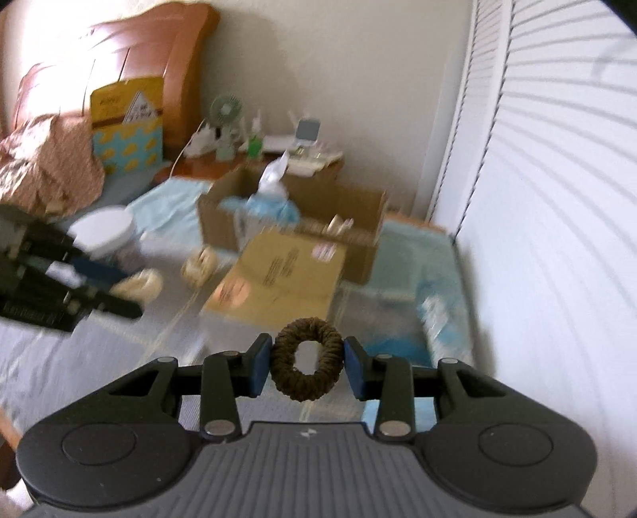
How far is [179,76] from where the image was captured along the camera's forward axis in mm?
743

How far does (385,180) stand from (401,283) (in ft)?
2.434

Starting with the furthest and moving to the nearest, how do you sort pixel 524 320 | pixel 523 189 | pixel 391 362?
pixel 523 189 → pixel 524 320 → pixel 391 362

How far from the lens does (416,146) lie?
0.889 metres

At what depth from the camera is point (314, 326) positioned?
0.144 m

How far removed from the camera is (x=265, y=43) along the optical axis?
31.13 inches

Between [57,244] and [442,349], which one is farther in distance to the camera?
[442,349]

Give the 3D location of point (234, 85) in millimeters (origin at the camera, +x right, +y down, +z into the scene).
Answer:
(-271, -687, 902)

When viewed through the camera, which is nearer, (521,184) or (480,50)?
(521,184)

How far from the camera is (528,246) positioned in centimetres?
23.8

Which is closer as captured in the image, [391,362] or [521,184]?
[391,362]

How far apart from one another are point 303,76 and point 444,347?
95.9 centimetres

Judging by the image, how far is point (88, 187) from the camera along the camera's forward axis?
2.165 ft

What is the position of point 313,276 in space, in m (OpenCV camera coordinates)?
(0.004, 0.003, 0.258)

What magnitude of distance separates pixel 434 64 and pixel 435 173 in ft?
1.247

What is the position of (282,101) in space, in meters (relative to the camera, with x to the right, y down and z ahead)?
(-0.090, -0.603, 0.909)

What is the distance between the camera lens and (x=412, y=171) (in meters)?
0.945

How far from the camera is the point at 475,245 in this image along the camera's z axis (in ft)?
1.276

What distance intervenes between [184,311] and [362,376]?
0.246 meters

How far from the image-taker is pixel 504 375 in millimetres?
226

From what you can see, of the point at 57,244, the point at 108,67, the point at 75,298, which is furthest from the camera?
the point at 108,67

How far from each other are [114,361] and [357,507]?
0.278 meters

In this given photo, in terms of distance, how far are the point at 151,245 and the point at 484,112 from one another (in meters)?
0.683
